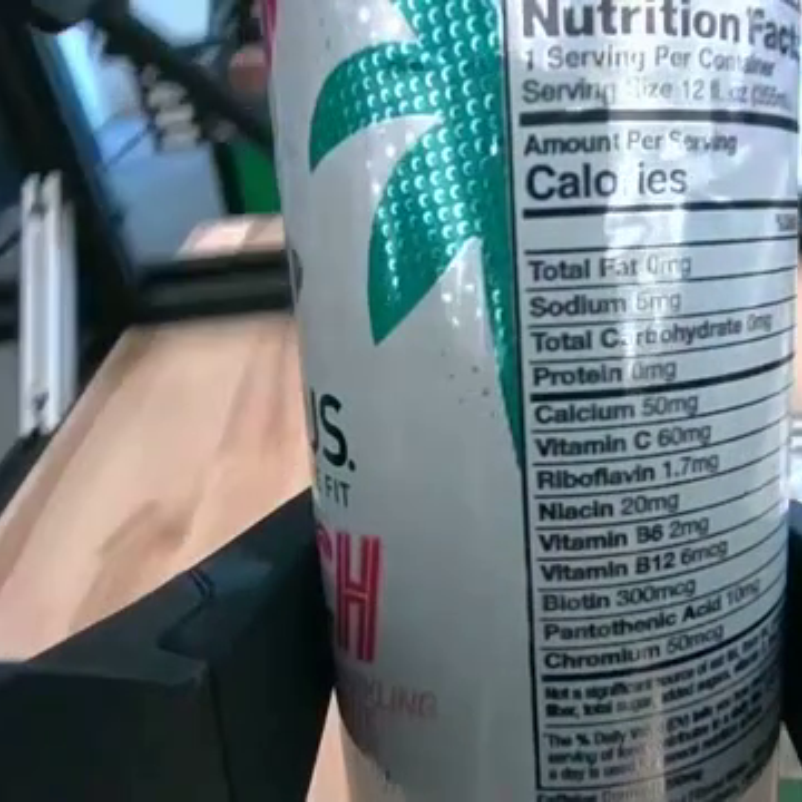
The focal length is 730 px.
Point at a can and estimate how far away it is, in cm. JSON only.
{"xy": [540, 382], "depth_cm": 6.5}
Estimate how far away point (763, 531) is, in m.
0.076
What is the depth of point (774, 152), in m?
0.070
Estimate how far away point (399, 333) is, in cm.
6.7
